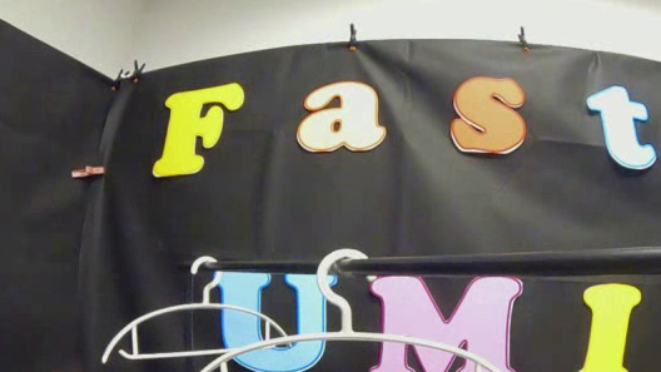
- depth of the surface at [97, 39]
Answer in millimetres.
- 1385mm
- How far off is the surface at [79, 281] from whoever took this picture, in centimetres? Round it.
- 101cm
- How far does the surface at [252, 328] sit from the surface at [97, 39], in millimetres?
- 1462mm
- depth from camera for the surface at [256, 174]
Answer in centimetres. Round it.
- 108cm
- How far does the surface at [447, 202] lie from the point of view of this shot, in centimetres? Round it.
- 94cm
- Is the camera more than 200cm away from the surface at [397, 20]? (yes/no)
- no
